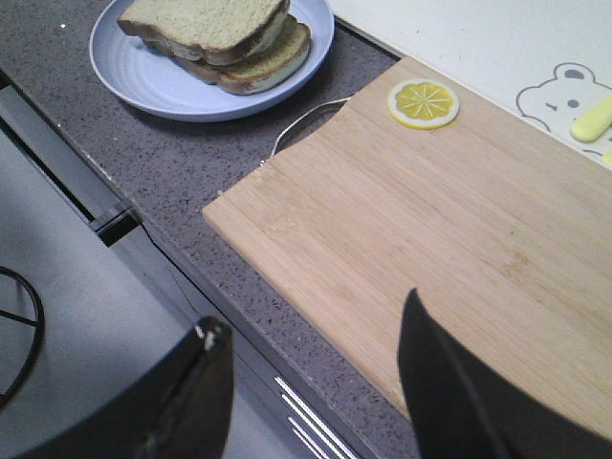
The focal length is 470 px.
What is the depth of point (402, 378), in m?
0.11
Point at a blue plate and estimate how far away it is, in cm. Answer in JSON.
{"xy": [141, 76], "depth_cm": 44.6}
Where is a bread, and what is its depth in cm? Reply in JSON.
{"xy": [220, 32], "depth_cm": 39.8}
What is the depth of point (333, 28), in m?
0.43
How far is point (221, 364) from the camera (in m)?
0.10
